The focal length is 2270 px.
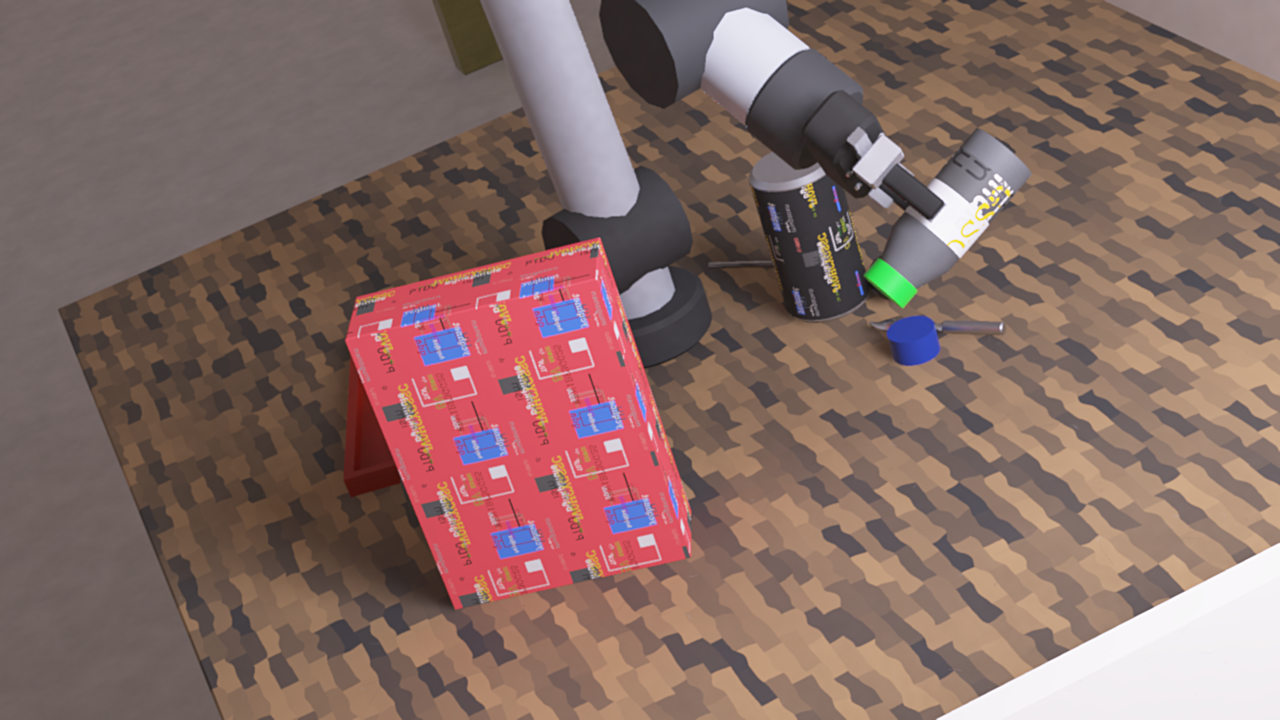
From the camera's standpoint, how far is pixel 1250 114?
1791 millimetres

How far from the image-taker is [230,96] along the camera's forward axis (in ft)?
14.705

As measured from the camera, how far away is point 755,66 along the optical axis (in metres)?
1.329

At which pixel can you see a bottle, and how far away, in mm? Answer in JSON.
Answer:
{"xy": [957, 225], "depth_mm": 1298}

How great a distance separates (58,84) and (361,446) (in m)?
3.328

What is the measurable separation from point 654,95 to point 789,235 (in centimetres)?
31.8

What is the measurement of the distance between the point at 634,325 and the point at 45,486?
185.3cm

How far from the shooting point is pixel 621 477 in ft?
4.805

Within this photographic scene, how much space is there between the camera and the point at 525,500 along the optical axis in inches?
58.09

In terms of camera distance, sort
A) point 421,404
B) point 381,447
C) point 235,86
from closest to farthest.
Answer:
point 421,404 → point 381,447 → point 235,86

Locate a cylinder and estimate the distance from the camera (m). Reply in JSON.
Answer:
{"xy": [913, 340], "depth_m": 1.609}

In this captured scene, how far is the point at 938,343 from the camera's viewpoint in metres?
1.624

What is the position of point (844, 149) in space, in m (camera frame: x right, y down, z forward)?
(0.116, -0.119, 1.285)

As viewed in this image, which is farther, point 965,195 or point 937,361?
point 937,361

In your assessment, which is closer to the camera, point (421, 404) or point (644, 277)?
point (421, 404)

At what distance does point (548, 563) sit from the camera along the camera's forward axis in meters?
1.501

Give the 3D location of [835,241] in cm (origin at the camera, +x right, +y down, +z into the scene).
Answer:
(14.4, -8.7, 167.1)

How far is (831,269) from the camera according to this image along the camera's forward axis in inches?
66.10

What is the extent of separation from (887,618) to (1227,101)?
652 millimetres
